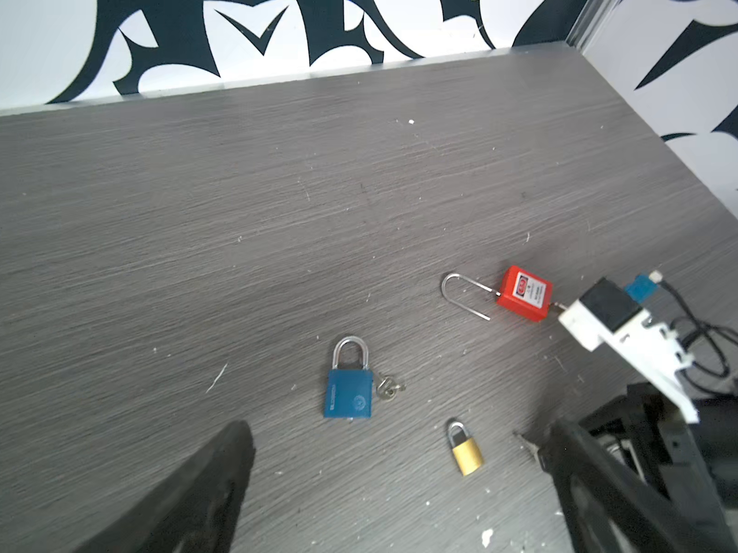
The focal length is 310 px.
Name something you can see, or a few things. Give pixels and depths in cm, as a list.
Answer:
- red padlock (523,293): 29.9 cm
- blue padlock (349,392): 26.0 cm

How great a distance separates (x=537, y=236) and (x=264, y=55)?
0.430m

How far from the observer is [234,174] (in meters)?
0.360

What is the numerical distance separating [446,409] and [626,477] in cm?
21.6

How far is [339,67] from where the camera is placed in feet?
1.569

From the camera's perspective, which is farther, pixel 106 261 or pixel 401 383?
pixel 106 261

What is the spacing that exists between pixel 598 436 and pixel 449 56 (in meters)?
0.544

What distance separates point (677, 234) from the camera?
1.217ft

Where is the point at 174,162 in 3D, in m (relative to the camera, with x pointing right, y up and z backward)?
(-0.213, 0.118, -0.359)

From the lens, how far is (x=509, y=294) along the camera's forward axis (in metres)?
0.298

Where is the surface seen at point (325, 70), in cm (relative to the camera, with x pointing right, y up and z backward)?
(-6.4, 29.7, -47.2)

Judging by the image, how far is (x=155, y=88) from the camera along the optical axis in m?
0.426

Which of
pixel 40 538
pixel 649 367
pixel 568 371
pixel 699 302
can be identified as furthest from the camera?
pixel 699 302

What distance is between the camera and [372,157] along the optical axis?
386 millimetres

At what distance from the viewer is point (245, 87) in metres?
0.418

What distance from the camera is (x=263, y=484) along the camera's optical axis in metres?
0.245

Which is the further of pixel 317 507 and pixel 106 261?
pixel 106 261

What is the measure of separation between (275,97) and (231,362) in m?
0.322
